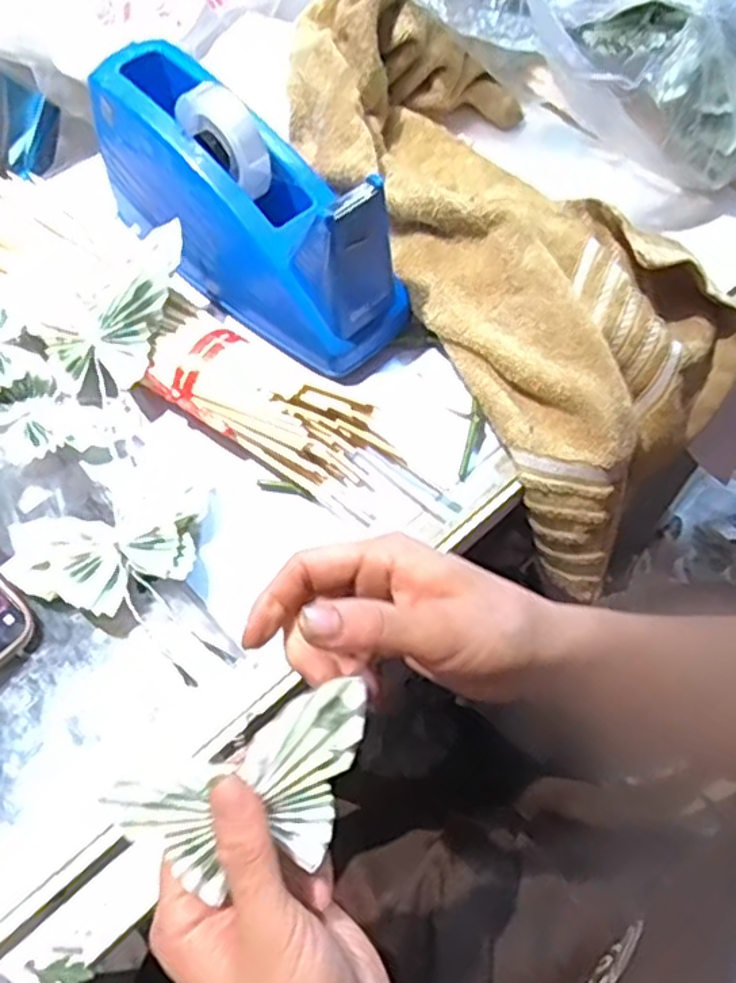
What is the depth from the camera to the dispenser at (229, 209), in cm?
46.4
